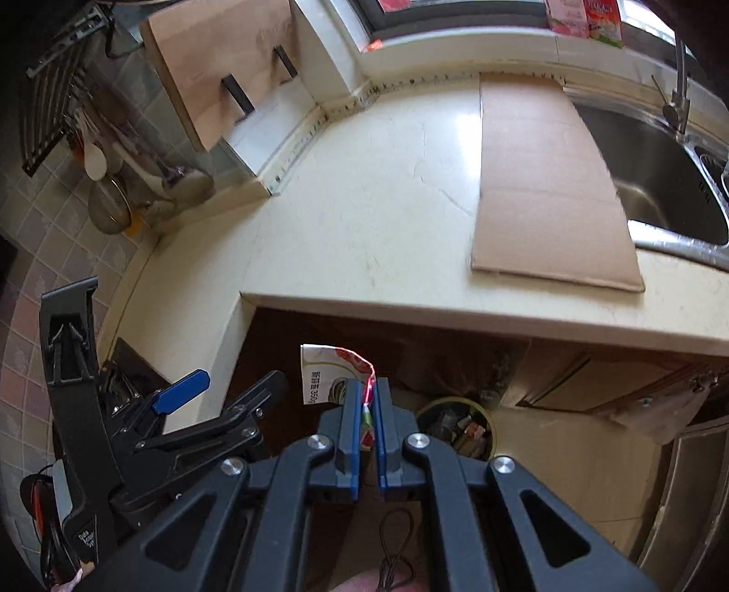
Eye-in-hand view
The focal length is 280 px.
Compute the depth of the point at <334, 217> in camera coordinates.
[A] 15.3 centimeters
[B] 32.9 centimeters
[B] 32.9 centimeters
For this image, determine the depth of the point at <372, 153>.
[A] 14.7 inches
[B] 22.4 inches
[A] 14.7 inches
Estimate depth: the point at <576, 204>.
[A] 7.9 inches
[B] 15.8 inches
[A] 7.9 inches
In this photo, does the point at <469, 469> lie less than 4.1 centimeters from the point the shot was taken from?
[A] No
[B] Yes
[A] No
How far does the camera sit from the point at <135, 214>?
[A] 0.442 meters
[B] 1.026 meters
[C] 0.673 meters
[A] 0.442 meters
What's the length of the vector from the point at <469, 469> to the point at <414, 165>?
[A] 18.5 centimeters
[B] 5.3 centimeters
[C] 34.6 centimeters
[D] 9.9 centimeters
[C] 34.6 centimeters
